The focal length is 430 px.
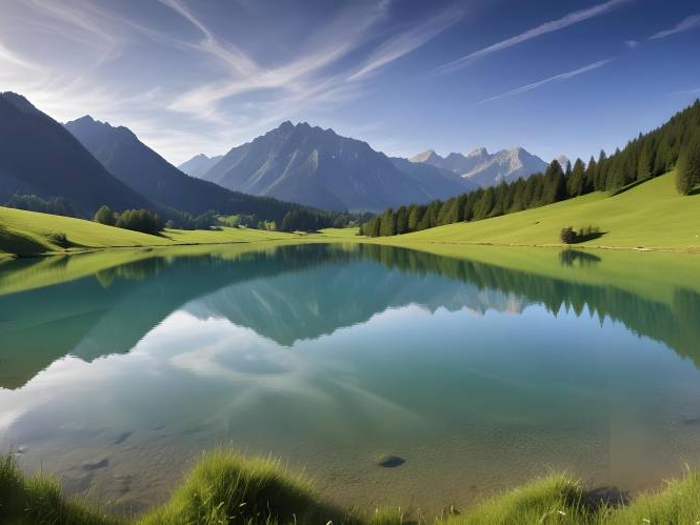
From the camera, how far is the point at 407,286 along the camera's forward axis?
47.9 metres

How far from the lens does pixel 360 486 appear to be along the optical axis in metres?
9.72

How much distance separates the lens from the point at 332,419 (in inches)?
543

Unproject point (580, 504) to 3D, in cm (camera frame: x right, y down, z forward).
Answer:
(434, 456, 807)

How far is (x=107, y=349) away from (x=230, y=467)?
62.1ft

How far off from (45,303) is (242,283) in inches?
849

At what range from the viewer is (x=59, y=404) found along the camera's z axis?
1511 centimetres

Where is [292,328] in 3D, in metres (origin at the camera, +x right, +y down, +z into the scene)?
(-3.89, 4.47, 28.68)

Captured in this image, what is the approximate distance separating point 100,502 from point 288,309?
2653cm

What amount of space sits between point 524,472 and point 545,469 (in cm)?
56

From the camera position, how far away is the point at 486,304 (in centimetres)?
3507

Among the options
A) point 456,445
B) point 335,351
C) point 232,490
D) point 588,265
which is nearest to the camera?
point 232,490

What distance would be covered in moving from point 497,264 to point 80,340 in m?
55.8

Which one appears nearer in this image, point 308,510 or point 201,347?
point 308,510

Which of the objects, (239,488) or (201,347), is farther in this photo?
(201,347)

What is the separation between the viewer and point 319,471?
1035cm

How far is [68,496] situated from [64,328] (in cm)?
2216

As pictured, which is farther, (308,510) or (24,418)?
(24,418)

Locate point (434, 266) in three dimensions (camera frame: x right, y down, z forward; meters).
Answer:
(13.43, 0.71, 68.27)

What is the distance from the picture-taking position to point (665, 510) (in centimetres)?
631

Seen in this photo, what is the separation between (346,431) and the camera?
12747 mm

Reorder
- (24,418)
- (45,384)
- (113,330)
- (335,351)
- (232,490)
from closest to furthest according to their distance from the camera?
(232,490) < (24,418) < (45,384) < (335,351) < (113,330)

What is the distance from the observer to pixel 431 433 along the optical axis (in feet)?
40.6
